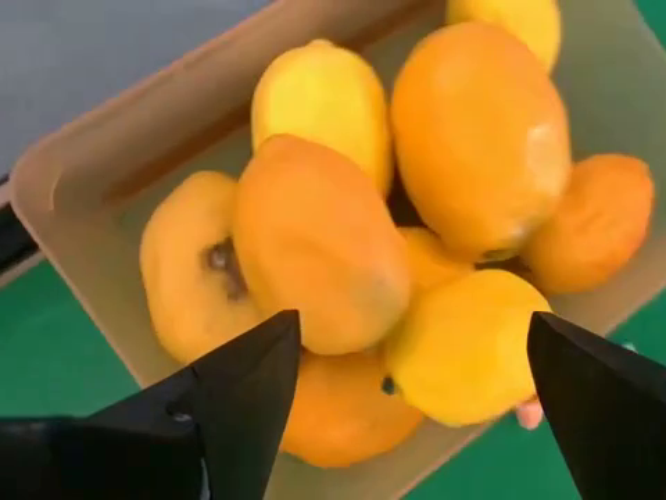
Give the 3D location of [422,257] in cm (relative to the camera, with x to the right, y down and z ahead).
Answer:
(3.8, 0.3, 18.9)

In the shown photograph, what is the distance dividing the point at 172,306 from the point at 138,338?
0.064 feet

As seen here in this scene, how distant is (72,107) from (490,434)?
0.280 metres

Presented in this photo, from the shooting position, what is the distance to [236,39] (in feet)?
0.587

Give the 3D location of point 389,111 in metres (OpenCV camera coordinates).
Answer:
(0.024, -0.059, 0.191)

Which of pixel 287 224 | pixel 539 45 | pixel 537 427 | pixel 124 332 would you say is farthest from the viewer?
pixel 537 427

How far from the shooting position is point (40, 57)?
25.2 cm

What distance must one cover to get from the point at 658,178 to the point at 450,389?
0.164 metres

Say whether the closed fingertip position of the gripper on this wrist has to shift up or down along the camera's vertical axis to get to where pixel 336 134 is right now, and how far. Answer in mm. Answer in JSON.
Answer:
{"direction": "up", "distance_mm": 66}

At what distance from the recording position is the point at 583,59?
0.223 metres

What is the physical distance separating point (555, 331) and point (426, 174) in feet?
0.332

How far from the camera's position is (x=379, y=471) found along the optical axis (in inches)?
7.66

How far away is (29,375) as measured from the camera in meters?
0.235

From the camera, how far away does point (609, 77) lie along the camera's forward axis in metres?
0.214

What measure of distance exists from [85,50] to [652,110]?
0.292m

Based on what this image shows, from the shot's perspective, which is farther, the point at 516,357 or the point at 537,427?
the point at 537,427

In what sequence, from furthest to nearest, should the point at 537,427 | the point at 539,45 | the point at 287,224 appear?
1. the point at 537,427
2. the point at 539,45
3. the point at 287,224

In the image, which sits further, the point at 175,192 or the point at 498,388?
the point at 175,192

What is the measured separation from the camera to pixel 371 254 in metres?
0.148

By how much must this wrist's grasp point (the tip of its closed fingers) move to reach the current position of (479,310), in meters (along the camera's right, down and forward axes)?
(0.031, 0.001, 0.048)

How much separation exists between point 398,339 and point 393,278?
2.4 centimetres

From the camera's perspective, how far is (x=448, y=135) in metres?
0.173

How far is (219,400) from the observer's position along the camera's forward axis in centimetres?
6.5

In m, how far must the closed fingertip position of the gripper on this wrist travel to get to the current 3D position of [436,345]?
0.050

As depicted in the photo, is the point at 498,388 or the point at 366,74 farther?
the point at 366,74

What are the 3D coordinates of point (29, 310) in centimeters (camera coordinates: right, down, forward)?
(-15.1, 3.0, 23.8)

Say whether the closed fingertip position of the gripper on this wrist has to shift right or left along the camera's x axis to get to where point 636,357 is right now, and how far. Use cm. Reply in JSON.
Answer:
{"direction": "right", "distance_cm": 3.4}
